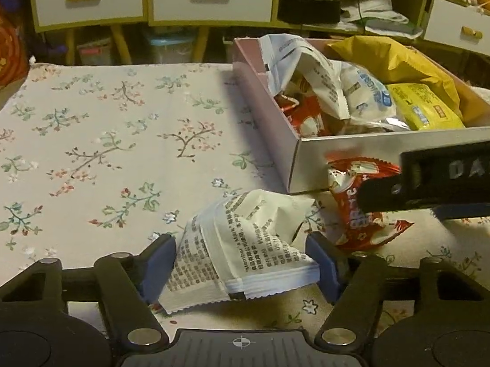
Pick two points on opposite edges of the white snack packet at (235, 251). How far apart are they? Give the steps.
Real span ≈ 4.5 cm
Endpoints: (226, 199), (244, 298)
Apparent span = √((244 - 226)² + (298 - 199)²) = 101 px
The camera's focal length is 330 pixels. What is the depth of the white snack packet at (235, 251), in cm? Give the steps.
Distance = focal length · real span / apparent span = 330 · 4.5 / 101 = 14.7 cm
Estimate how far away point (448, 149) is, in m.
0.109
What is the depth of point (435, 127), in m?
0.248
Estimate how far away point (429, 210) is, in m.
0.226
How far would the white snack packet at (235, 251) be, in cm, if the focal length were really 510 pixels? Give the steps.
Distance = focal length · real span / apparent span = 510 · 4.5 / 101 = 22.7 cm
